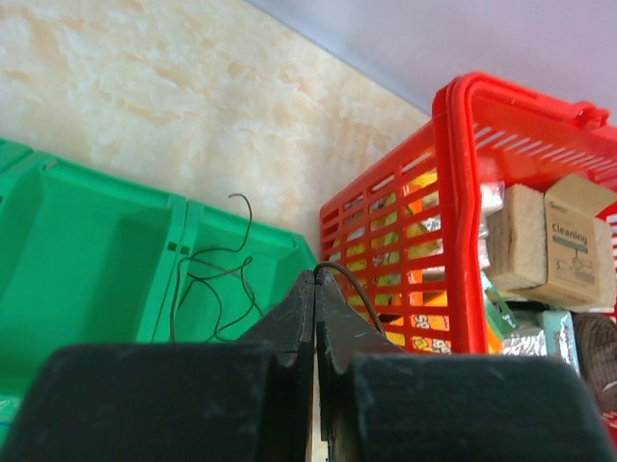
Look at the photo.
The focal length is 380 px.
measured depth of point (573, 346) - 39.3 cm
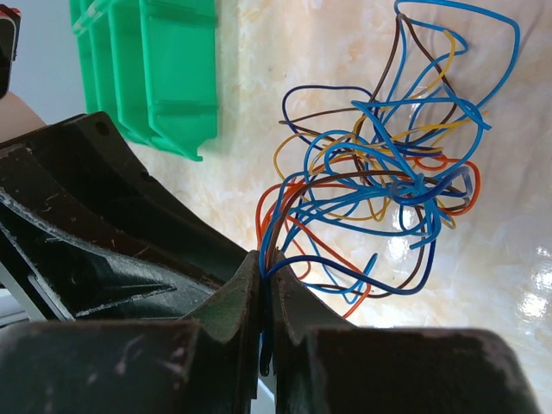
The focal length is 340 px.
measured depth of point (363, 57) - 22.1 cm
